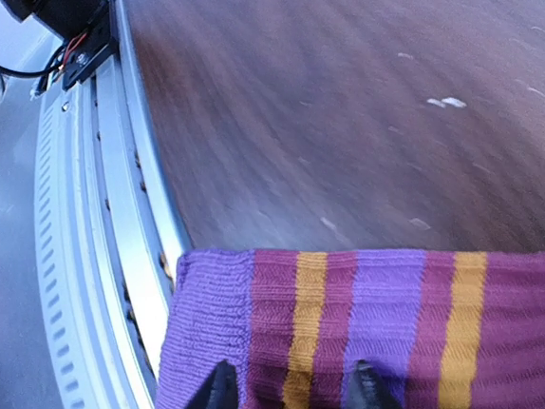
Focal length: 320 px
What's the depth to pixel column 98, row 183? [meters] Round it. 0.18 meters
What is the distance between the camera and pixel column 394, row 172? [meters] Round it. 0.11 meters
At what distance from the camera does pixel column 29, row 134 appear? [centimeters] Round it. 26 centimeters
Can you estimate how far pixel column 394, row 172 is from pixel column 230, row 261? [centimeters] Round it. 7 centimeters
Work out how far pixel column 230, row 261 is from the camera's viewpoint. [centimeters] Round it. 12 centimeters
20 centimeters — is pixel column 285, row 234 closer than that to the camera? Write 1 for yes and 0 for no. 1
